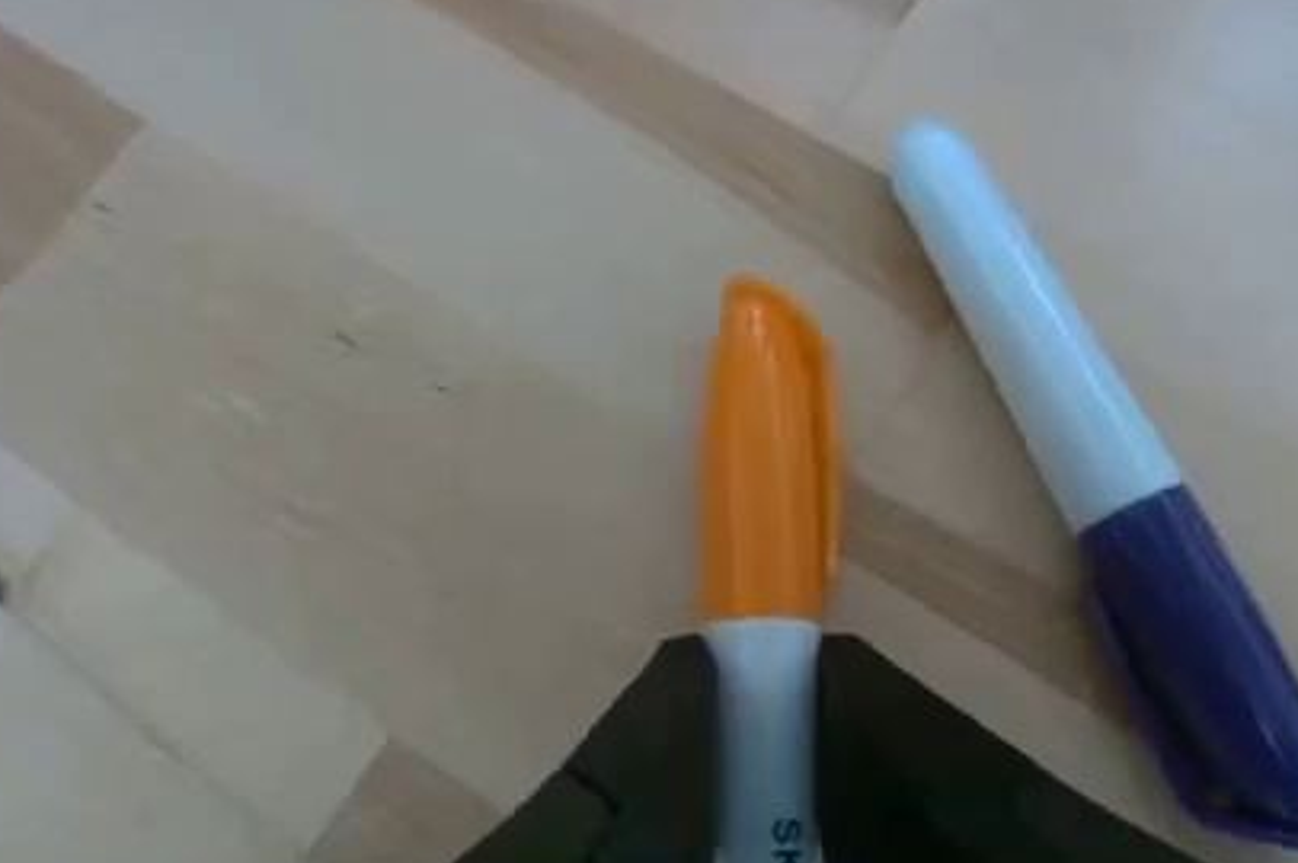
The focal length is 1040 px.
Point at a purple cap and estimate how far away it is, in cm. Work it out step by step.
Pixel: (1219, 698)
Endpoints: (1127, 506), (1289, 847)
Size in the image = sqrt((1289 - 1127)^2 + (847 - 506)^2) = 378 px
Physical size: about 3.4 cm
Distance from the camera = focal length * physical size / size in the image = 1040 * 3.4 / 378 = 9.4 cm
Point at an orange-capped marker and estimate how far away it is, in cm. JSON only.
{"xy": [772, 407], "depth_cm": 10.2}
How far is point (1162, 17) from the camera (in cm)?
12.0
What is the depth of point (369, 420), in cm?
11.0
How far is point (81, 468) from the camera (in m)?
0.110
